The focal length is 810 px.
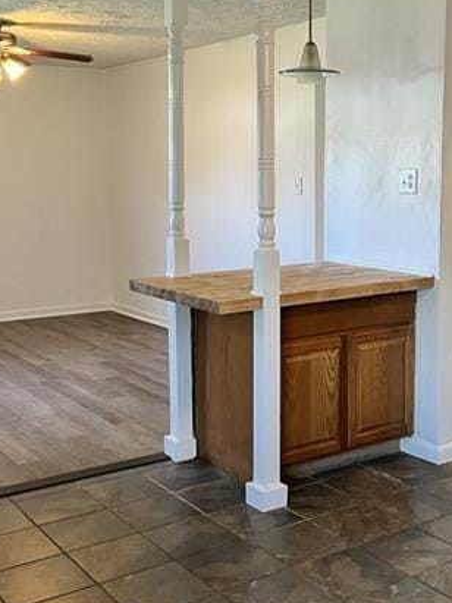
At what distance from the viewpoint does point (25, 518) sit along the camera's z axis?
325cm

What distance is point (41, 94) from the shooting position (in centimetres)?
742

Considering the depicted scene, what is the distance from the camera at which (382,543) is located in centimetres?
292

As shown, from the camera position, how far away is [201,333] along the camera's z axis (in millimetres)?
3750

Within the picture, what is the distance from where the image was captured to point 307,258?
529cm

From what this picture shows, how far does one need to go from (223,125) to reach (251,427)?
3.22m

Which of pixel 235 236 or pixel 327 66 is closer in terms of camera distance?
pixel 327 66

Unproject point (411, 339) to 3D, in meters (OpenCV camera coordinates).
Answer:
(0.87, 0.18, 3.73)

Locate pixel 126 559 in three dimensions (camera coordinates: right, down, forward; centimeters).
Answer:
(-34, 89, 288)

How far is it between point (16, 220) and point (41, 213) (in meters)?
0.24

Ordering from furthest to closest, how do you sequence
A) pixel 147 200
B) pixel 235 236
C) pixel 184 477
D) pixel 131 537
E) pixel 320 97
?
pixel 147 200 → pixel 235 236 → pixel 320 97 → pixel 184 477 → pixel 131 537

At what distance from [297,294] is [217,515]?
0.93 metres

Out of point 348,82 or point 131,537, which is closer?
point 131,537

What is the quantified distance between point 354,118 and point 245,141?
6.31 feet

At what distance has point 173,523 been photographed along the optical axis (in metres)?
3.16

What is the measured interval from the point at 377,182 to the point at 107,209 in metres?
4.50

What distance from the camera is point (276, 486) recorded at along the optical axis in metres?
3.28

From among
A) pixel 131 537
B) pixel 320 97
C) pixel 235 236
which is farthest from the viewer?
pixel 235 236

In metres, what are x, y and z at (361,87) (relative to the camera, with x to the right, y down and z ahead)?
(0.67, -1.05, 3.89)

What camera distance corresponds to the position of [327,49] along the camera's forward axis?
4.08 meters

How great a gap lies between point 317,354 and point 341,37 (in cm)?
164

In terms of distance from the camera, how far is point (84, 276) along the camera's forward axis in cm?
791

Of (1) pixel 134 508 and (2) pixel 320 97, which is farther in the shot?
(2) pixel 320 97
